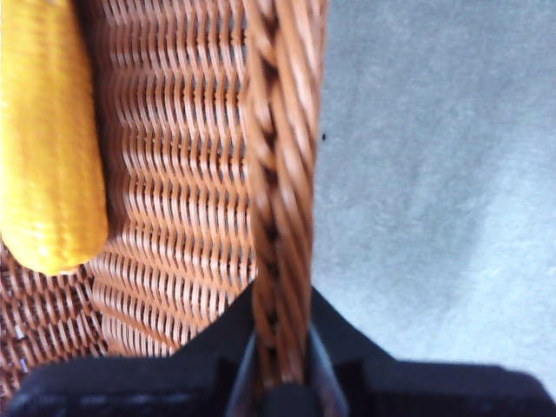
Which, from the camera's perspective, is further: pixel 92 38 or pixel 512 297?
pixel 512 297

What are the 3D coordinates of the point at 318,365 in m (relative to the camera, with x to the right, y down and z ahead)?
(0.007, 0.032, 0.080)

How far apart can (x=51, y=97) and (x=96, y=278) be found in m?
0.104

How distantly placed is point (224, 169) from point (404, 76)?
121mm

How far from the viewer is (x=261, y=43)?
3.27 inches

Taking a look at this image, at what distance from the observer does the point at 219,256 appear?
0.609ft

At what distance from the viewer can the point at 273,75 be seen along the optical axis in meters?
0.085

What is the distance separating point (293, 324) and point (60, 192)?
155 millimetres

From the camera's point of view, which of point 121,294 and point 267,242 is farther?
point 121,294

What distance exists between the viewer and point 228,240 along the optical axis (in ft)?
0.596

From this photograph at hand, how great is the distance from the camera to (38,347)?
0.775 ft

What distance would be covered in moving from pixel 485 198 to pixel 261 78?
187 millimetres

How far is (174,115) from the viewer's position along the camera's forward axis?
186mm

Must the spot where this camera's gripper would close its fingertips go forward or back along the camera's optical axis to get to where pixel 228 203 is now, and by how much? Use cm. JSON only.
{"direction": "forward", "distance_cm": 4.6}

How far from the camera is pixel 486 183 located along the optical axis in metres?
0.224

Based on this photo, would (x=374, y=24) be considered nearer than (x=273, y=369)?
No

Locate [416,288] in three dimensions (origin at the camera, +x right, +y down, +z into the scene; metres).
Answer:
(0.084, 0.052, 0.251)

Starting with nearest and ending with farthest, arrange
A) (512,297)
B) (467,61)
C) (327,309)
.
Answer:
(327,309) < (467,61) < (512,297)

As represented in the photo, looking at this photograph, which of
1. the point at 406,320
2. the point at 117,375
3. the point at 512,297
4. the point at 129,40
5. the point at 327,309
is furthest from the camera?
the point at 406,320

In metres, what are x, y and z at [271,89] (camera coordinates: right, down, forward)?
(-0.003, -0.026, 0.085)

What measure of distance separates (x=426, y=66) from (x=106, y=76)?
173 millimetres

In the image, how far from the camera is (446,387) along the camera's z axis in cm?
5.5

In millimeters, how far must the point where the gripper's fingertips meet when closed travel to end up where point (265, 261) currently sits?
44

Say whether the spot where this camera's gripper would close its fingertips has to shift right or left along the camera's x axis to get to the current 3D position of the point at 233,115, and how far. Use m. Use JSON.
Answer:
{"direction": "left", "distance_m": 0.022}

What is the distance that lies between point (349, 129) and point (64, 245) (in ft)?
0.556

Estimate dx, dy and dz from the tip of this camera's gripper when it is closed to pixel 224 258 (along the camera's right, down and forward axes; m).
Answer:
(-0.028, -0.002, 0.050)

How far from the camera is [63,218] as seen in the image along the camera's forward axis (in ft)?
0.641
